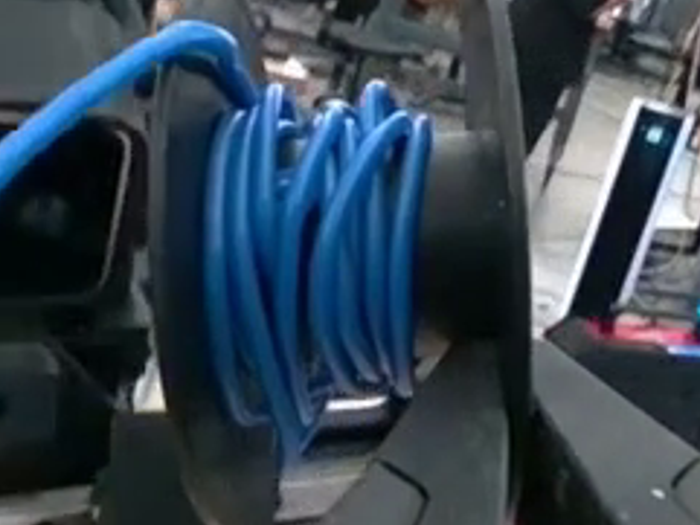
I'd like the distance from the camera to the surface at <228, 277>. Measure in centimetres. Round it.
11 centimetres, roughly.

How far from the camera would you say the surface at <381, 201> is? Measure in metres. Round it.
0.11 metres, roughly.

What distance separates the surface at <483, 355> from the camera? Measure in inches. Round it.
Estimated at 4 inches.

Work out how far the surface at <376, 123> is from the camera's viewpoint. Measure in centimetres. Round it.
Approximately 12 centimetres.

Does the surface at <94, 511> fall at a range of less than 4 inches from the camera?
no

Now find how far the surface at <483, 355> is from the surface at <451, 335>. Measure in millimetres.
Roughly 16 millimetres.

